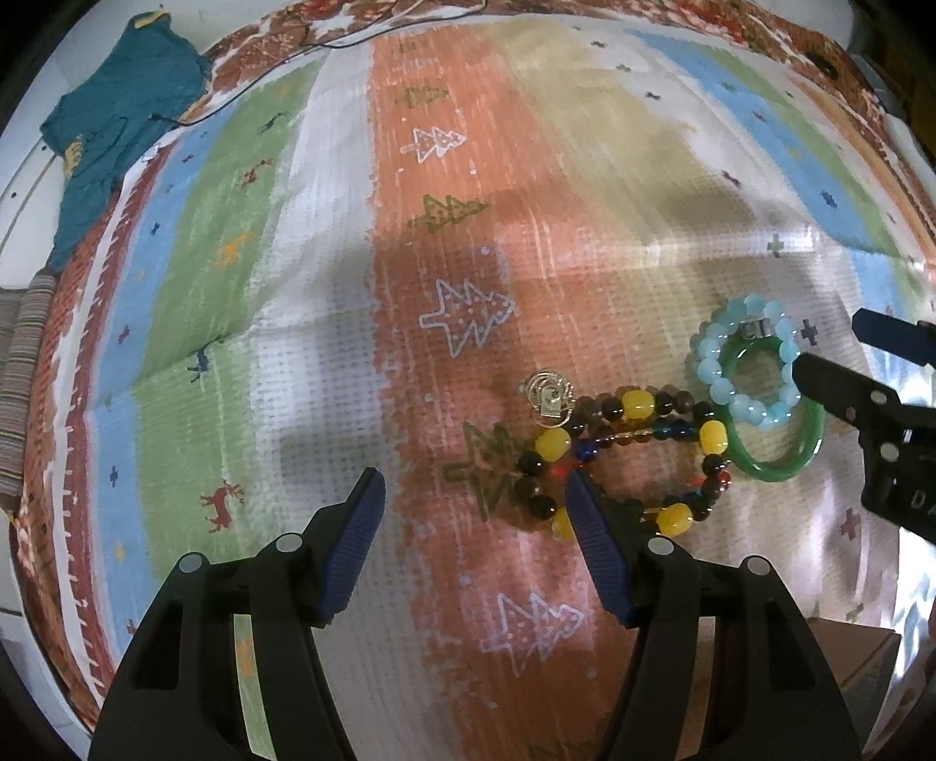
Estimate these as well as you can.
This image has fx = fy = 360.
Question: What gripper opening do I need for the small gold charm seen at <550, 394>?
Answer: 0.019 metres

Question: How far away does the small gold charm seen at <550, 394> sit from the point where this was shot?
A: 0.222 metres
B: 0.144 metres
Answer: B

